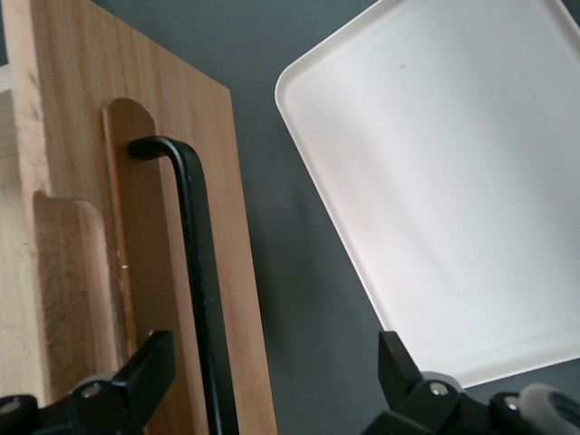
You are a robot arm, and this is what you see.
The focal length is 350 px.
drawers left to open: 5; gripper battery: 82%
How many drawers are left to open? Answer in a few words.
5 drawers
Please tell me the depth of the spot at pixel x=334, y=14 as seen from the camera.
38.2 centimeters
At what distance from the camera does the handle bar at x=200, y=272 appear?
13.8 centimeters
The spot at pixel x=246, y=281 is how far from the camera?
23.7 centimeters
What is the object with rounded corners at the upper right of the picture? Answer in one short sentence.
It is a white tray.
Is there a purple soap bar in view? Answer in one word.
No
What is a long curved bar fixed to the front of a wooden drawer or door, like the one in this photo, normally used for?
It is normally gripped to pull the drawer or door open or push it shut.
